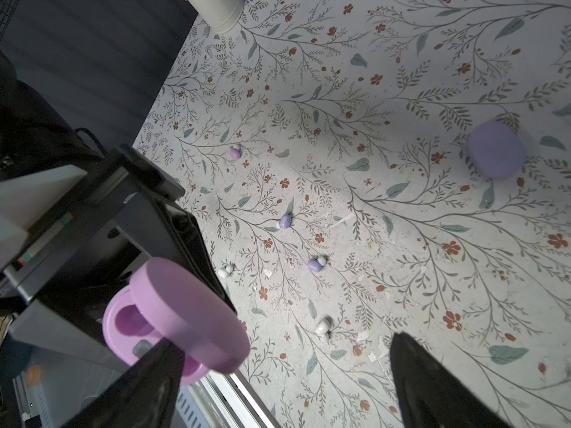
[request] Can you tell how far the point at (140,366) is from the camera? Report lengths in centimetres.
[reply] About 7.6 cm
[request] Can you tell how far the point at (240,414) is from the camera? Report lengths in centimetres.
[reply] About 37.0 cm
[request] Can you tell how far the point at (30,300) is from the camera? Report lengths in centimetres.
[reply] About 11.4 cm
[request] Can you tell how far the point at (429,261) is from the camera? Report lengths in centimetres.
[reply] About 28.6 cm
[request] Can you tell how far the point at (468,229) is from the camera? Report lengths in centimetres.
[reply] About 27.3 cm
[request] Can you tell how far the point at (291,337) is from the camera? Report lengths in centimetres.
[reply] About 35.2 cm
